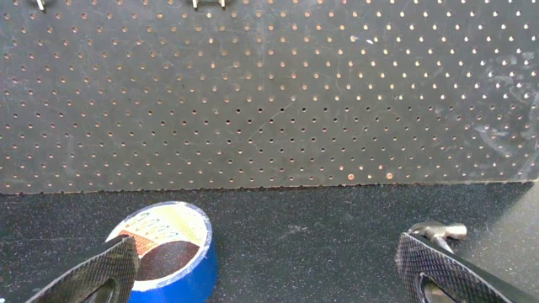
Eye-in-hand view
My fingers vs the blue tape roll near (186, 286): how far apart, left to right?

6.4 centimeters left.

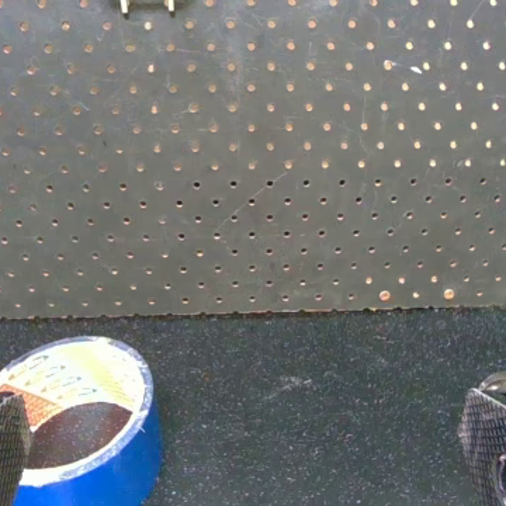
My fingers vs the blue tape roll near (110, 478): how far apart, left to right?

6.4 centimeters left.

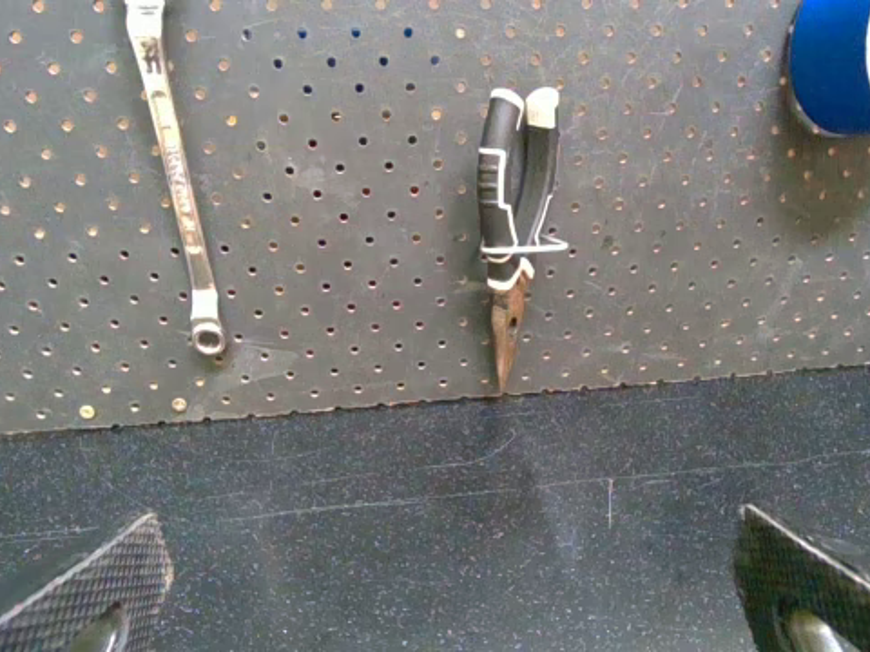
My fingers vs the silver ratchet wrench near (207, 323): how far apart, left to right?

13.7 centimeters left.

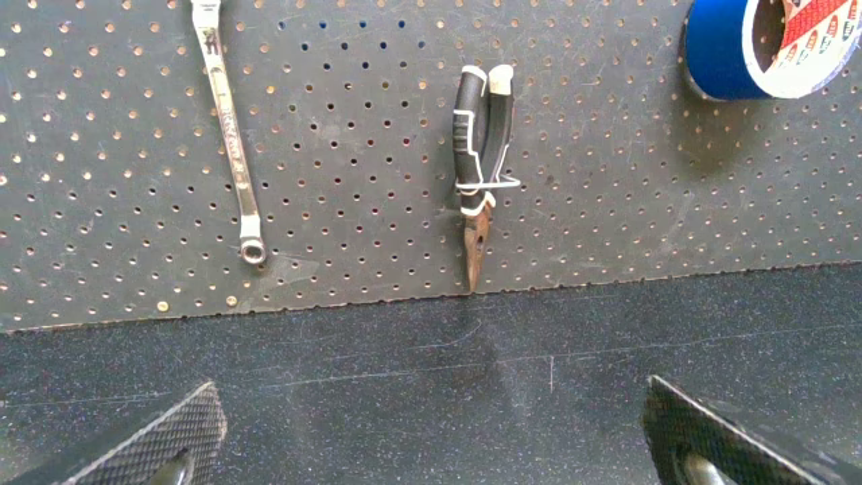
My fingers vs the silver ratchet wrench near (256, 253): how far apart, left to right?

14.0 centimeters left.

